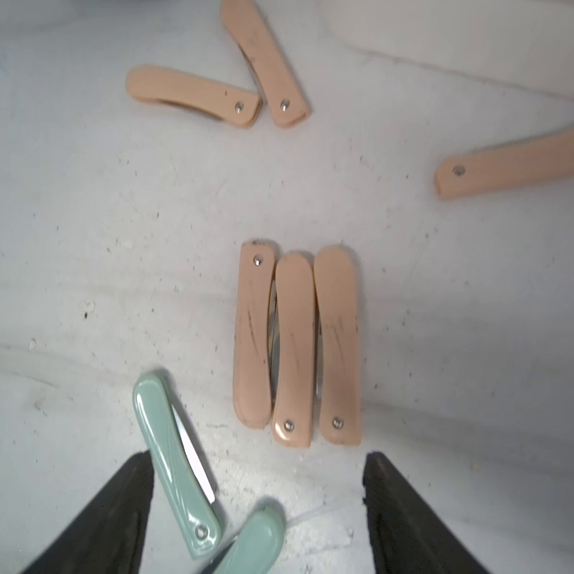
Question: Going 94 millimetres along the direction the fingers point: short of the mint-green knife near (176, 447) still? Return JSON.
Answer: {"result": false}

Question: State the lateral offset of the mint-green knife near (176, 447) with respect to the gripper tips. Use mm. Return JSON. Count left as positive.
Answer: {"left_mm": 48}

